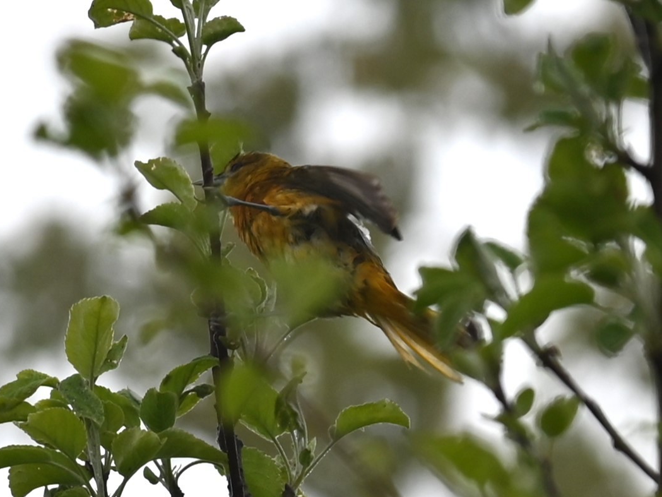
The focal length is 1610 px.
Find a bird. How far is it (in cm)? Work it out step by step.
Position in the image: (332, 238)
Edge pixels: (239, 154), (459, 376)
Span in pixels = √((459 − 239)² + (376 − 154)²) = 313 px
Physical span ≈ 15.5 cm
Depth = focal length × physical span / span in pixels = 1610 × 15.5 / 313 = 79.7 cm
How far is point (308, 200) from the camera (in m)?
0.806
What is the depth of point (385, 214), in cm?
63.3
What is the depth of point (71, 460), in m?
0.481
